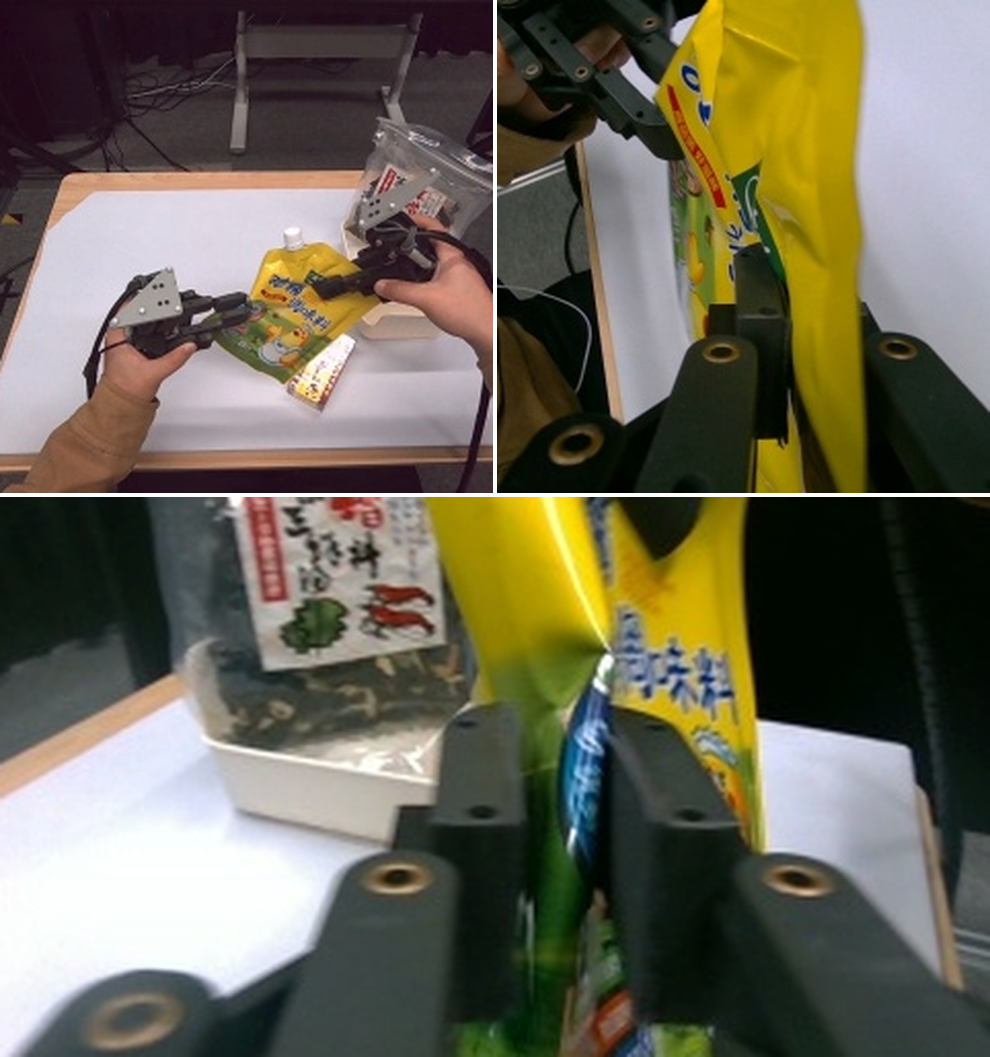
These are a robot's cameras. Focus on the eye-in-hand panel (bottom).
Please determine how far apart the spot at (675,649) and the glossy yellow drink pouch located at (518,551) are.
About 8.8 centimeters, straight-line.

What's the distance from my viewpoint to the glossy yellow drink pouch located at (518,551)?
Estimated at 9.9 centimeters.

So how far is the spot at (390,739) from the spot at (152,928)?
About 16.1 centimeters.

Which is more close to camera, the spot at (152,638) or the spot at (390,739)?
That's the spot at (390,739).

